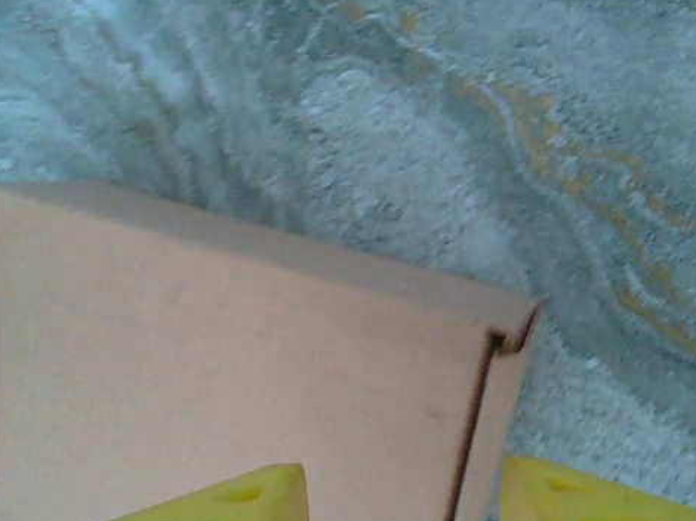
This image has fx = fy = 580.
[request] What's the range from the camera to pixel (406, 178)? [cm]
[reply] 15.3 cm.
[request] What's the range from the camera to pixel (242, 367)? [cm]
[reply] 13.5 cm.
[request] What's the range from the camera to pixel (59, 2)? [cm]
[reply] 19.6 cm.
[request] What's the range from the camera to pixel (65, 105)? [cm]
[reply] 20.3 cm.
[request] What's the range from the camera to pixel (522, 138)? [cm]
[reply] 13.8 cm.
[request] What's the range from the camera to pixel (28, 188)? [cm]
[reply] 16.5 cm.
